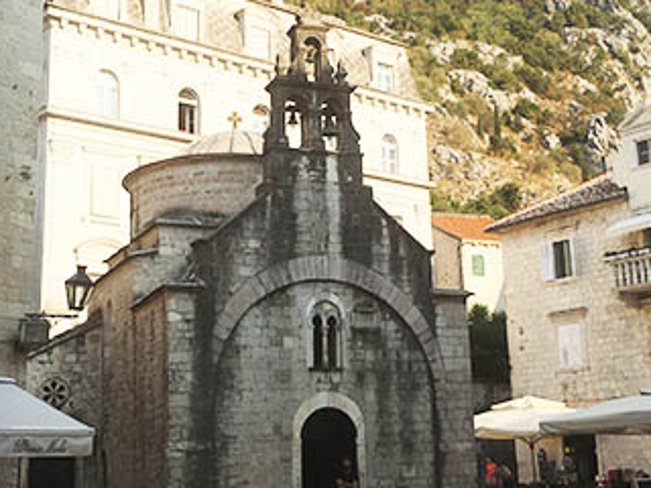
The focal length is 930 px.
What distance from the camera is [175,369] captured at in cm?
1783

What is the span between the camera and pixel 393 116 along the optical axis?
1674 inches

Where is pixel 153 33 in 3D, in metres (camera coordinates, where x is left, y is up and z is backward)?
(6.52, 7.99, -35.03)

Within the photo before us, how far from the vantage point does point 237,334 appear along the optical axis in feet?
61.0

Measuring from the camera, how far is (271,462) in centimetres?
1836

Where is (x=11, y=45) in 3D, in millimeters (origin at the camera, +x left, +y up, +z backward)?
(4872, 3078, -14349)

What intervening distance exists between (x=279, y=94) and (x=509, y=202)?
53.2 metres

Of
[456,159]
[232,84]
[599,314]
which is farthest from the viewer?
[456,159]

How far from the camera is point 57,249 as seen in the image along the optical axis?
3175cm

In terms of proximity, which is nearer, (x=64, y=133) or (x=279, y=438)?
(x=279, y=438)

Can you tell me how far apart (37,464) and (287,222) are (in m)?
9.16

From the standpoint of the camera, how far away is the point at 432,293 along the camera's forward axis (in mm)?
20394

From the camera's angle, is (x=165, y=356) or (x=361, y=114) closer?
(x=165, y=356)

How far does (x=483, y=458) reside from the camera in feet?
115

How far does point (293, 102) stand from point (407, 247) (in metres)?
4.25

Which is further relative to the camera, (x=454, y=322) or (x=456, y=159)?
(x=456, y=159)

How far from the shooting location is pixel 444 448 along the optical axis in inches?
777

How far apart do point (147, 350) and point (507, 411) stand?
11482 mm

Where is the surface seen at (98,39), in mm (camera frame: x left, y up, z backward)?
(8312, 7500, -33878)

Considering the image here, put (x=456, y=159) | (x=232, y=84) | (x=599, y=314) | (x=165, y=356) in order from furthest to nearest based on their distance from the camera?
(x=456, y=159) > (x=232, y=84) > (x=599, y=314) > (x=165, y=356)

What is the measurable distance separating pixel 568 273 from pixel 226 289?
1664cm

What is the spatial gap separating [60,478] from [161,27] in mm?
19344

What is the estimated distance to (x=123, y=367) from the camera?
21.9m
